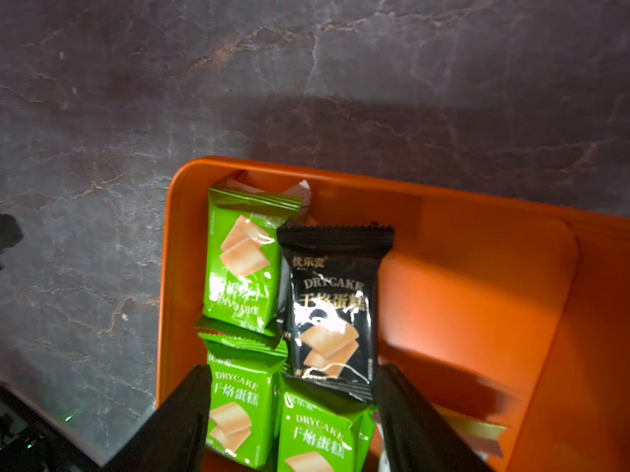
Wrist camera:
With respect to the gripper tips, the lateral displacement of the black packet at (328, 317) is 1.8 centimetres to the right.
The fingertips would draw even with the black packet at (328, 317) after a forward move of 3.7 centimetres.
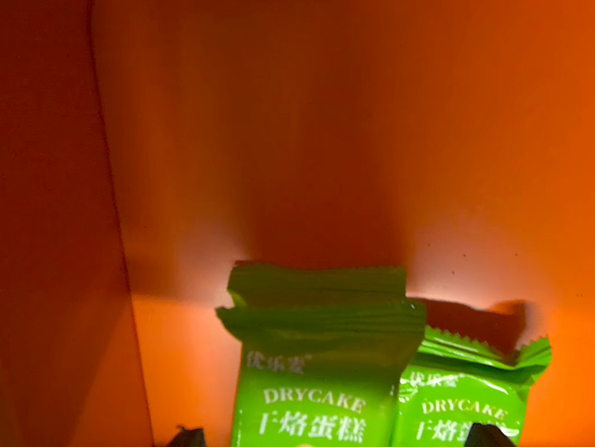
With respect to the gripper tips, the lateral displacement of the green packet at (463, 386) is 3.9 centimetres to the right.
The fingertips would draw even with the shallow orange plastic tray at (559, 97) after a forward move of 5.2 centimetres.
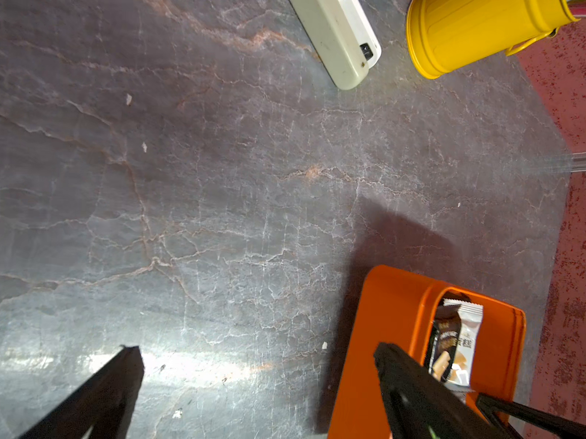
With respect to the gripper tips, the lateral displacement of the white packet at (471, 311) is 22.2 centimetres to the right.
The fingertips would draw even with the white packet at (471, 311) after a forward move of 12.6 centimetres.
